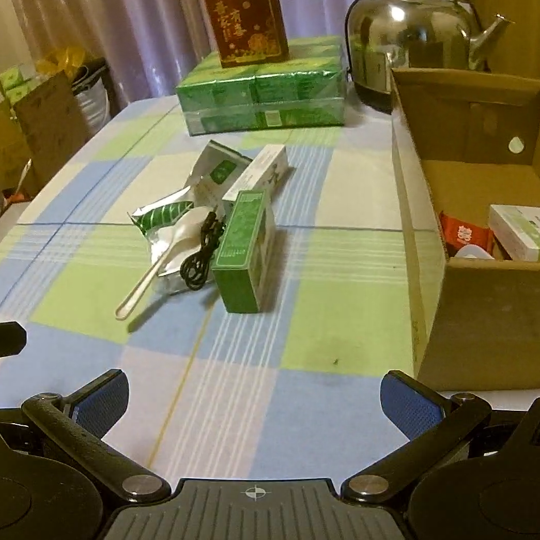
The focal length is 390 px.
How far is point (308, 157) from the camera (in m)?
0.52
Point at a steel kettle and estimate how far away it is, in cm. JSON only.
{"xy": [412, 21], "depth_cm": 46.9}
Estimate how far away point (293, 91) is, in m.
0.53
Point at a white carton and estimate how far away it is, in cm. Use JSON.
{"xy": [265, 171], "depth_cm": 44.0}
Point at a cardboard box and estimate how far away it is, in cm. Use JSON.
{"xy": [492, 325], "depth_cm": 19.5}
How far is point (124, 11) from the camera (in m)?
1.33
